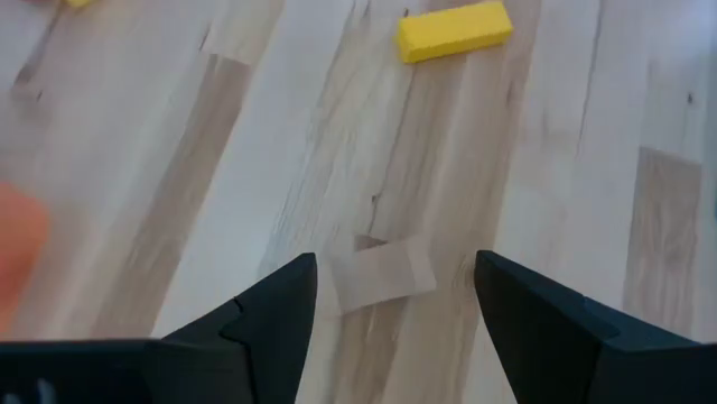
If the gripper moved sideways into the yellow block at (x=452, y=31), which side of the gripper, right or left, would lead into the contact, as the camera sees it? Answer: right
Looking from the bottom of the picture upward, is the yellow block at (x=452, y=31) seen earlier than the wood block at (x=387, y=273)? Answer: no
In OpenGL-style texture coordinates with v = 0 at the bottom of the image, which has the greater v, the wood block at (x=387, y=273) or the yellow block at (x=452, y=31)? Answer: the yellow block
